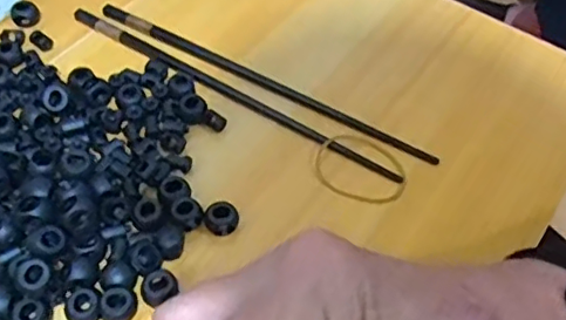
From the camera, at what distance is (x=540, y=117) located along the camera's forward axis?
410 mm

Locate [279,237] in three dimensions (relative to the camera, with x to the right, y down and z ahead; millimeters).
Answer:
(-2, 41, 343)

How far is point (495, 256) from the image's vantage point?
0.347 m

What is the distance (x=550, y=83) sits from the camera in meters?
0.429

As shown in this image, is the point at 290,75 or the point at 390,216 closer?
the point at 390,216

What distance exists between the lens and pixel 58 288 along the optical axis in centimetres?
30.9

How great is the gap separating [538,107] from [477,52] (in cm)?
5.5

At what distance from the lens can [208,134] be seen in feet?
1.246

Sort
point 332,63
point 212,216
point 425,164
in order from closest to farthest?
point 212,216
point 425,164
point 332,63

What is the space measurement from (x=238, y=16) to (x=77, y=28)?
0.346ft

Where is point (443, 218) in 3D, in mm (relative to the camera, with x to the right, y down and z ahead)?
(88, 32, 357)

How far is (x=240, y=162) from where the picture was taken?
14.58 inches

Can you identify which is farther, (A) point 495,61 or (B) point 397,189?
(A) point 495,61

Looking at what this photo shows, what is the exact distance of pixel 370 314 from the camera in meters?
0.196

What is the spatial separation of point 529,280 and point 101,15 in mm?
319

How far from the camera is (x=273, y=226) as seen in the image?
34.6 cm

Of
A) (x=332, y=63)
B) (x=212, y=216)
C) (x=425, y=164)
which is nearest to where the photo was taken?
(x=212, y=216)

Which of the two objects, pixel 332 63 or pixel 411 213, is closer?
pixel 411 213

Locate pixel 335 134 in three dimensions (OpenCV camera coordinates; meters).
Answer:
(0.031, -0.015, 0.379)

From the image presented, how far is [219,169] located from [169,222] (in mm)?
50

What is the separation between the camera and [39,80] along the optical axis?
15.08 inches

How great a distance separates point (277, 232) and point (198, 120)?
8.3 centimetres

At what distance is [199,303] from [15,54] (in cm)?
25.2
